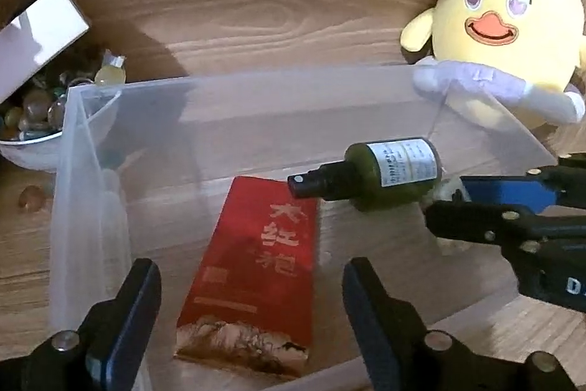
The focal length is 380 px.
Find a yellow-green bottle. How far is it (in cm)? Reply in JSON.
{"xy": [385, 173], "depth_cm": 20.7}
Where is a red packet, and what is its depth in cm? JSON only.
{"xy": [247, 307], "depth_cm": 15.3}
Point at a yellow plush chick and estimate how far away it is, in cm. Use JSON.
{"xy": [507, 20], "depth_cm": 24.3}
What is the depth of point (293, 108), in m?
0.228
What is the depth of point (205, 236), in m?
0.216
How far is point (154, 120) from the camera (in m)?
0.203
